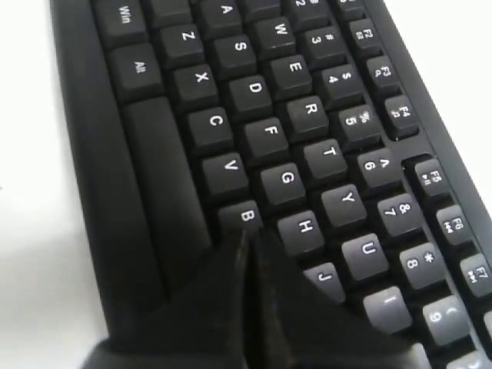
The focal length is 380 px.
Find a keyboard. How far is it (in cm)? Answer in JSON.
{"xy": [223, 117], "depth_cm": 14.2}
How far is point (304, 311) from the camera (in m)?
0.069
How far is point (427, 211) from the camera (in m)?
0.144
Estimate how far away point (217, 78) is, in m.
0.149
